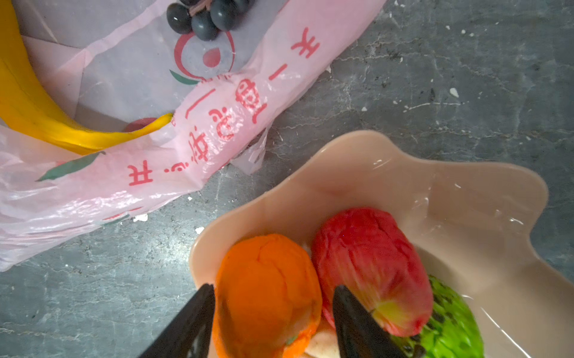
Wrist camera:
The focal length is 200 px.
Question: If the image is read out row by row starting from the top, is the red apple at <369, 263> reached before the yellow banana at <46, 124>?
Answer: no

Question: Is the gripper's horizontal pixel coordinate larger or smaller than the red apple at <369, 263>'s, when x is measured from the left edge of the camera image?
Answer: smaller

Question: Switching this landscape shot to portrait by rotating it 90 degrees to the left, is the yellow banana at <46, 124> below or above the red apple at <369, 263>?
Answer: below

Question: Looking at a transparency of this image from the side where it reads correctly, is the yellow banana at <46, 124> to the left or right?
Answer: left

